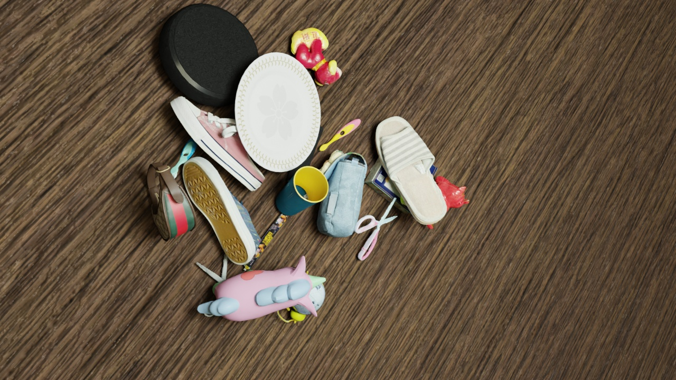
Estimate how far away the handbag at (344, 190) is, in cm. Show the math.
Opposite edges: (349, 152), (335, 237)
Real size parallel to the image plane ≈ 19.1 cm
Size in the image = √((349 - 335)² + (237 - 152)²) = 86 px
Focal length ≈ 480 px
Distance from the camera = focal length × real size / size in the image = 480 × 19.1 / 86 = 106.6 cm
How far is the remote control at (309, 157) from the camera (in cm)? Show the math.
Opposite edges: (323, 130), (286, 181)
Real size parallel to the image plane ≈ 14.1 cm
Size in the image = √((323 - 286)² + (181 - 130)²) = 63 px
Distance from the camera = focal length × real size / size in the image = 480 × 14.1 / 63 = 107.4 cm
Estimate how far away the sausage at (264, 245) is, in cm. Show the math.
Opposite edges: (284, 214), (243, 270)
Real size parallel to the image plane ≈ 14.8 cm
Size in the image = √((284 - 243)² + (270 - 214)²) = 69 px
Distance from the camera = focal length × real size / size in the image = 480 × 14.8 / 69 = 103.0 cm
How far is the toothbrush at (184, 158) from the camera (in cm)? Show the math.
Opposite edges: (194, 141), (173, 176)
Real size parallel to the image plane ≈ 7.9 cm
Size in the image = √((194 - 173)² + (176 - 141)²) = 41 px
Distance from the camera = focal length × real size / size in the image = 480 × 7.9 / 41 = 92.5 cm
